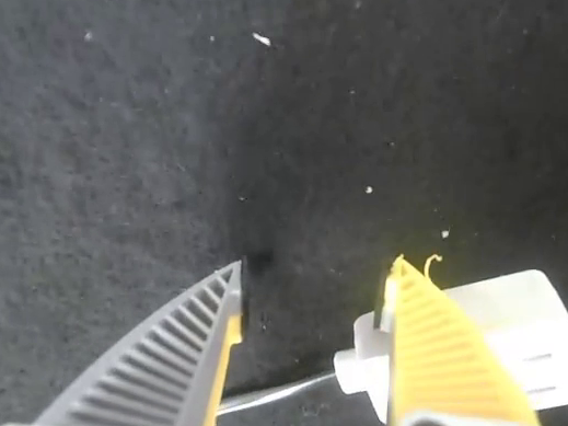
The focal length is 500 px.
1. Is the socket @ column 522, row 332 less than 25cm out from the lens?
A) Yes B) No
A) Yes
2. how far away is the spot at pixel column 294, row 416 from the camera in this shot
A) 14cm B) 29cm C) 20cm
A) 14cm
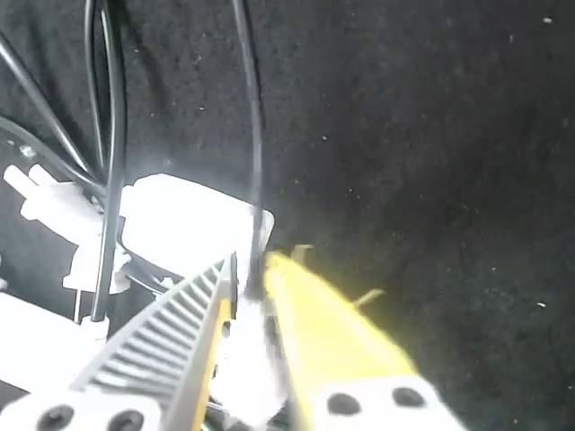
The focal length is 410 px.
3. Is the white block @ column 183, row 221 less than 6cm out from the lens?
A) No B) Yes
A) No
4. how far away is the spot at pixel column 251, row 215 from the camera in this shot
A) 15cm B) 26cm
A) 15cm
